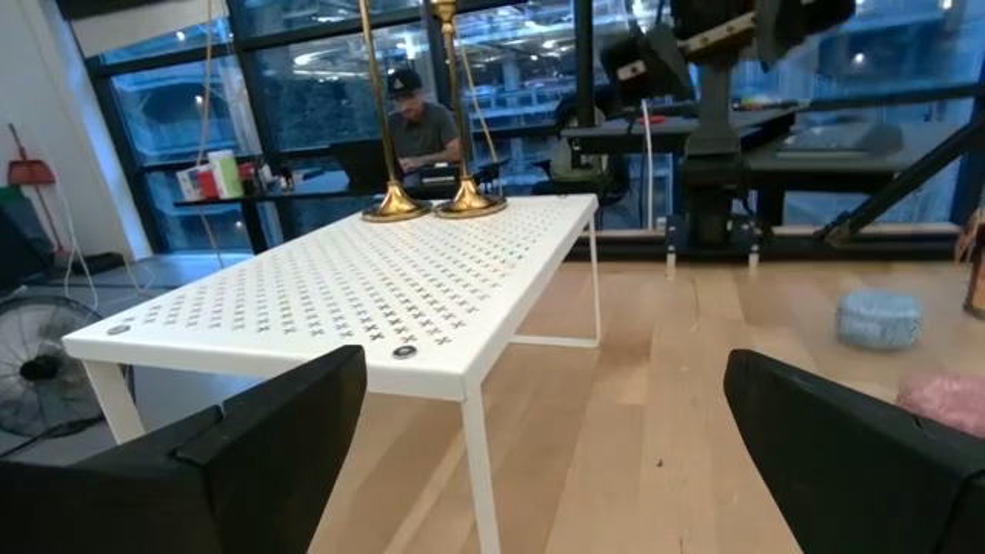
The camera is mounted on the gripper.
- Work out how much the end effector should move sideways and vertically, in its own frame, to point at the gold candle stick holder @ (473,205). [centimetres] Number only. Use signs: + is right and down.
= [-3.2, 3.1]
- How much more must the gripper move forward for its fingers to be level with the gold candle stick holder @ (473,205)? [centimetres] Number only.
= 33.6
